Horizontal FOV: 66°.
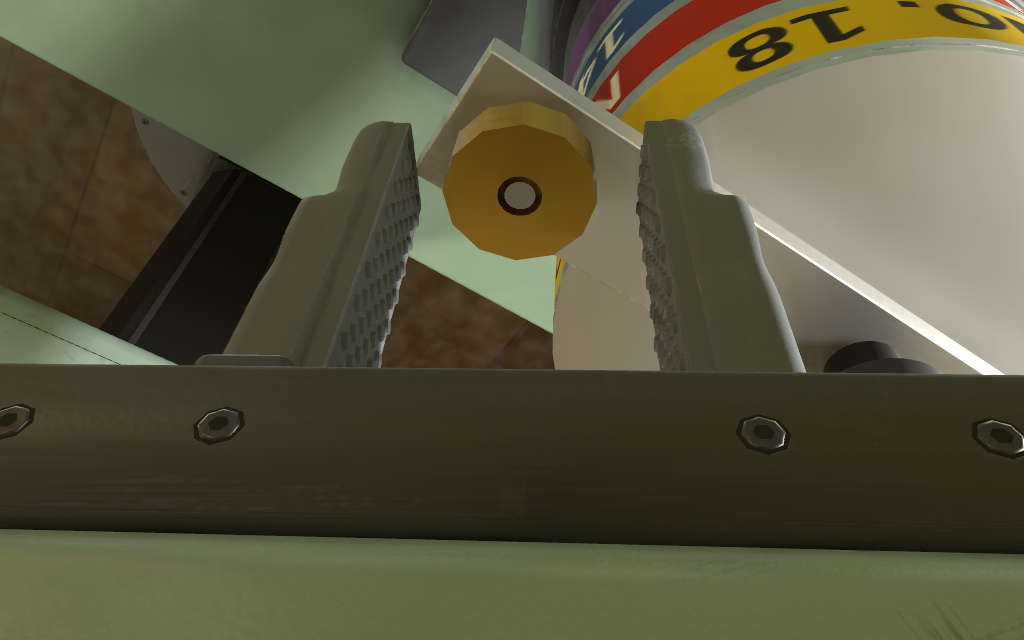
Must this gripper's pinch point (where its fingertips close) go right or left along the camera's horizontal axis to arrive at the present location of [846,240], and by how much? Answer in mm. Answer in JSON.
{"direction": "right", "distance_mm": 73}

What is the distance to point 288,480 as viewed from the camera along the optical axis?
69 mm

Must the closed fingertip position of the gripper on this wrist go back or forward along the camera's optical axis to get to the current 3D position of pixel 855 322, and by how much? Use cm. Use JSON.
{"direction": "forward", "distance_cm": 2.4}

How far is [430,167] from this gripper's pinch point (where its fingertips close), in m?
0.02

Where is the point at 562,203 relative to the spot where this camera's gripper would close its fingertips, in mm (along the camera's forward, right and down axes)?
(-8, 7, 9)

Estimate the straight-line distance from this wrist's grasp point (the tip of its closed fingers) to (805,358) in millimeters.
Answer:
86

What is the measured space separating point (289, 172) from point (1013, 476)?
39.6 centimetres

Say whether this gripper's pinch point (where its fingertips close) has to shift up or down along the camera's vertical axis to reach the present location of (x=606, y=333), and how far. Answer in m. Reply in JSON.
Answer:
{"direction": "down", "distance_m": 0.035}

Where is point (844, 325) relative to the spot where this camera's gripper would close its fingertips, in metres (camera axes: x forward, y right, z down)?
(0.025, 0.075, 0.033)

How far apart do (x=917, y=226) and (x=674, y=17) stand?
86mm

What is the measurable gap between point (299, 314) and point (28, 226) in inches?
59.05

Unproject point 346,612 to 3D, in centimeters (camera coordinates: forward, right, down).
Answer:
(5.8, -1.2, 2.2)

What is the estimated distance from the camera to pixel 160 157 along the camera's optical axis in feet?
3.24

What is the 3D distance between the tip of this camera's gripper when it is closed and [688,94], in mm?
44

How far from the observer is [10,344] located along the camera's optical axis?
0.42m

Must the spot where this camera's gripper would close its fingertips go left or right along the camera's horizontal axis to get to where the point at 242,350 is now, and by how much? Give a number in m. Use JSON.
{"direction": "left", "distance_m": 0.038}

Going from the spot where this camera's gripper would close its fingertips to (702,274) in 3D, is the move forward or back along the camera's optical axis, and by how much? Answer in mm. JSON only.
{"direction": "back", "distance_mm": 49}

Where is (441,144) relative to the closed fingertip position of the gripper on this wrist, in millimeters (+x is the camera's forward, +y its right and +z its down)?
(3, -18, -5)

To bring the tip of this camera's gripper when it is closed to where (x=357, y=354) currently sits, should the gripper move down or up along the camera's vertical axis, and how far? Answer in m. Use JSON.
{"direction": "down", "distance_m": 0.036}

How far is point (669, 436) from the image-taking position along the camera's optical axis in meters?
0.07
